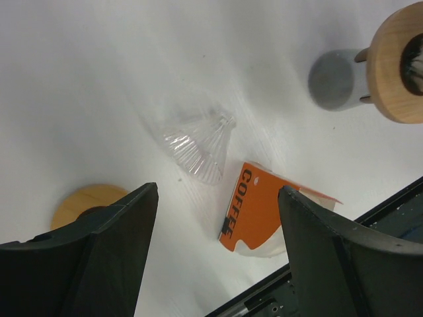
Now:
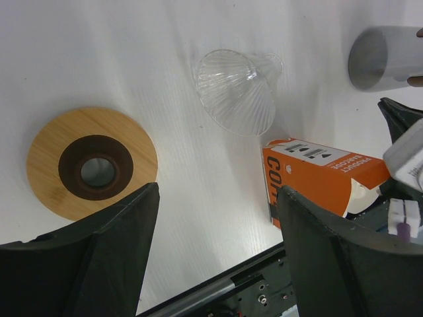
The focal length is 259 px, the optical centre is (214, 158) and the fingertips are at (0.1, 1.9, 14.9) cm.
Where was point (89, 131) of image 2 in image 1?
[89, 205]
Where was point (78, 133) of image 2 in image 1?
[82, 208]
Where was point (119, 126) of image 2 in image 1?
[109, 196]
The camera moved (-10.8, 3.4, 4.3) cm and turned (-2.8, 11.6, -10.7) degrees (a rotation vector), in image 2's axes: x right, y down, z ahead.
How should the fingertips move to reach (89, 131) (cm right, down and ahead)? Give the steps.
Same point in image 1: (89, 205)
Lens distortion: small
With the camera's turn undone = (89, 205) rotated by (2.8, -11.6, 10.7) degrees = (11, 165)
Shift in x = 11 - 89 = -78 px
Pixels from centre = 11 - 214 = -203 px
Depth = (focal length * move right - pixels from centre * move ahead) / shift = (259 * (-10.8) - (-203) * 4.3) / (-78) = (-2797.2 - (-872.9)) / (-78) = -1924.3 / (-78) = 24.7 cm
Right of the camera: about -12.1 cm
Down from the camera: about -2.7 cm
From the fingertips = (right, down, depth) - fingertips = (-12.1, -2.7, 24.7) - (0.1, 1.9, 14.9) = (-12.2, -4.6, 9.8) cm
Between the fingers? no
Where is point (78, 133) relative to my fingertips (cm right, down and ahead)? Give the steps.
Same point in image 1: (82, 208)
Lens distortion: small
With the camera's turn undone = (82, 208) rotated by (2.8, -11.6, 10.7) degrees = (1, 167)
Shift in x = 1 - 78 = -77 px
Pixels from centre = 1 - 214 = -213 px
Depth = (focal length * move right - pixels from centre * move ahead) / shift = (259 * (-10.8) - (-213) * 4.3) / (-77) = (-2797.2 - (-915.9)) / (-77) = -1881.3 / (-77) = 24.4 cm
Right of the camera = (x - centre x) * depth / focal length = (78 - 214) * 24.4 / 259 = -12.8 cm
Down from the camera = (y - centre y) * depth / focal length = (133 - 158) * 24.4 / 259 = -2.4 cm
From the fingertips = (right, down, depth) - fingertips = (-12.8, -2.4, 24.4) - (0.1, 1.9, 14.9) = (-12.9, -4.3, 9.5) cm
Between the fingers? no
